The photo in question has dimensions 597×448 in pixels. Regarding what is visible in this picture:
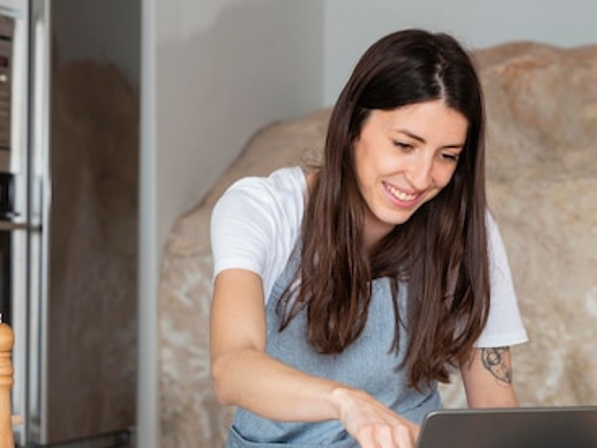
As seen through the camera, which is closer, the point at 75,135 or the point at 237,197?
the point at 237,197

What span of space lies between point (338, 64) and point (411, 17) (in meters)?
0.31

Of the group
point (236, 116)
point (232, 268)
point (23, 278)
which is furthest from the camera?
point (236, 116)

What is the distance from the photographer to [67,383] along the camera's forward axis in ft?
12.7

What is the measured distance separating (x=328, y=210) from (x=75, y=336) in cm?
184

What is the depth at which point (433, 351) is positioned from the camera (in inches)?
87.6

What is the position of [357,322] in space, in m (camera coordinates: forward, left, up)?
(2.24, -0.09, -0.15)

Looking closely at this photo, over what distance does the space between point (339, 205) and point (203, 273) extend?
1933mm

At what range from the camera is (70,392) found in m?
3.88

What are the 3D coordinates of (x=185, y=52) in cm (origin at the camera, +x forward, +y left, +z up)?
(433, 33, 50)

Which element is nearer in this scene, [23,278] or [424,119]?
[424,119]

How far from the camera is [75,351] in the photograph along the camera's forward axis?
12.8 ft

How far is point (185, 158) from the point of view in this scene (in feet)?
14.3

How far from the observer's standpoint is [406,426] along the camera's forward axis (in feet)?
5.28

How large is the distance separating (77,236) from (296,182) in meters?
1.76

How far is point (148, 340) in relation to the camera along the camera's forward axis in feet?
13.7

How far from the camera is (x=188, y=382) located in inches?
164

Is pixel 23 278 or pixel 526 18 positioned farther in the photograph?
pixel 526 18

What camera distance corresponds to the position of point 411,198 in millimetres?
2131

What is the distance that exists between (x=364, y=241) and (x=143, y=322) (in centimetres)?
204

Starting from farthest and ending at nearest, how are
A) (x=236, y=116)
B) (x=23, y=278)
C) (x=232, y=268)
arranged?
(x=236, y=116) > (x=23, y=278) > (x=232, y=268)

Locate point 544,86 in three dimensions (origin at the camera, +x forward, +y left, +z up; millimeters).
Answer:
(4331, -716, 399)

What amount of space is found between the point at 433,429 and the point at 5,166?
2.48 m
